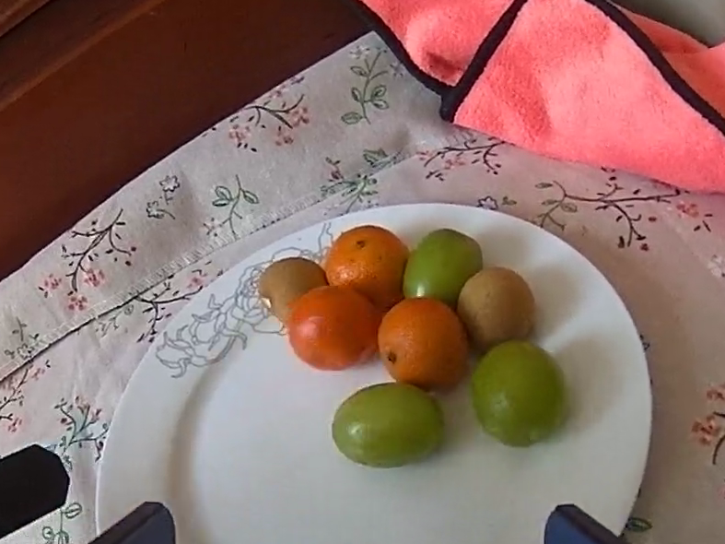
Prompt: The green fruit at (x=385, y=425) narrower than 20 millimeters?
Response: No.

Prompt: If the green fruit at (x=385, y=425) stays put, which way does the brown round fruit at (x=497, y=309) go to reach it, right or left?
Response: left

Prompt: If the green fruit at (x=385, y=425) were slid to the brown round fruit at (x=497, y=309), which way would it move in the image, down or up?
Response: up

